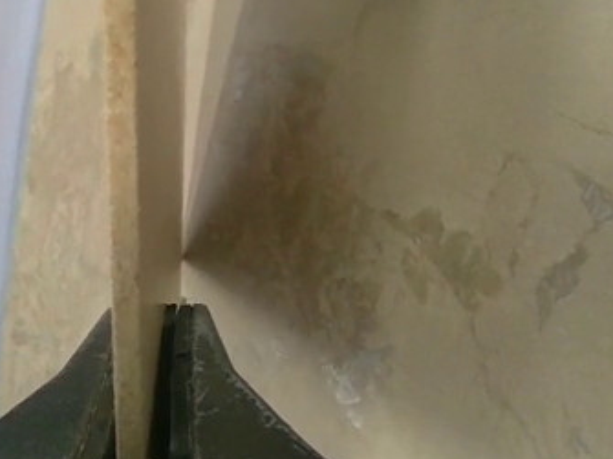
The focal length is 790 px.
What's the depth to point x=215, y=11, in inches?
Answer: The depth is 20.1 inches.
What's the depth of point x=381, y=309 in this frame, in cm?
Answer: That's 43.1 centimetres.
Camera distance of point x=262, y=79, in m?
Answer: The depth is 0.484 metres.
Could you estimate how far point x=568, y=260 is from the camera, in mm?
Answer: Roughly 376 millimetres.
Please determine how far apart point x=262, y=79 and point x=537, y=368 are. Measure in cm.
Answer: About 22.9 centimetres, straight-line.
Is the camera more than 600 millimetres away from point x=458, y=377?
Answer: no
